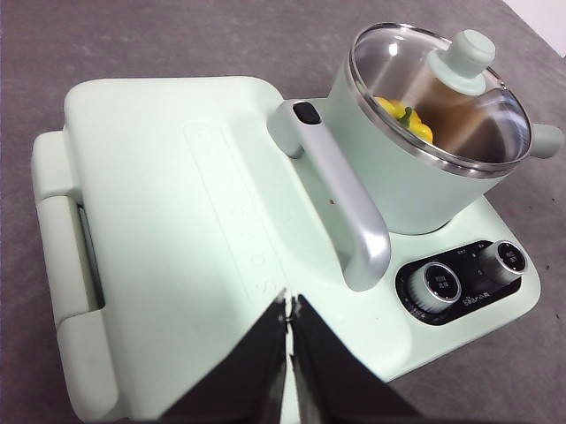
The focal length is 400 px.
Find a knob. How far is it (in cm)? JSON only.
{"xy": [435, 289], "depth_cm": 28.8}
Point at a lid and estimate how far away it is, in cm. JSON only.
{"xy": [440, 79], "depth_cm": 29.1}
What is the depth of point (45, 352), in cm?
26.1
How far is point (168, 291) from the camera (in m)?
0.22
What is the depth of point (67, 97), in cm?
27.4
